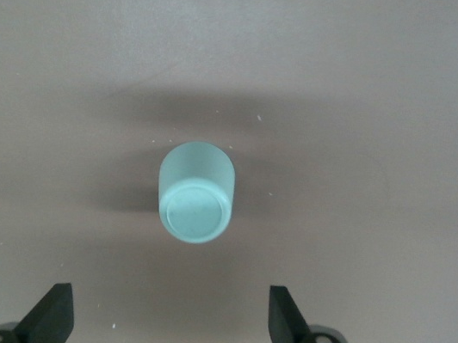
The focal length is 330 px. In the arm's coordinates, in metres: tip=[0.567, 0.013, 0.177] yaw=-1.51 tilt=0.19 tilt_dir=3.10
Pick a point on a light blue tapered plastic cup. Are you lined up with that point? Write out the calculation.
Light blue tapered plastic cup: pixel (197, 171)
Spot straight below the gripper: (183, 211)
Gap right in the picture: about 0.011 m
Gap up in the picture: about 0.027 m
Picture right, in the arm's axes = (cos(yaw), sin(yaw)) = (cos(-1.51), sin(-1.51)) = (0.061, -0.998)
Picture up, in the arm's axes = (-sin(yaw), cos(yaw)) = (0.998, 0.061)
Move = gap right * picture right + gap up * picture up = 0.011 * (0.061, -0.998) + 0.027 * (0.998, 0.061) = (0.028, -0.009) m
Target = tip + move = (0.567, 0.013) + (0.028, -0.009) = (0.595, 0.004) m
Length of the move = sqrt(0.028^2 + (-0.009)^2) = 0.029 m
Lined up (within 0.02 m)? 0.029 >= 0.02, so no
